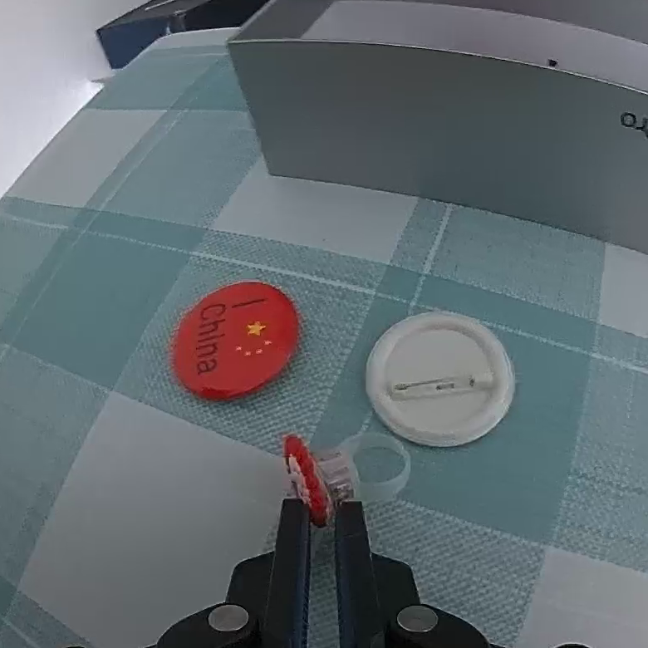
For the box located at 606,111 to reach the red badge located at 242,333, which vertical direction in the image does it need to move? -> down
If the robot picked up the red badge, which horizontal direction would it need to carry it to reach the box located at 606,111? -> right
Does the red badge come in narrower than 60 millimeters? Answer yes or no. -> Yes
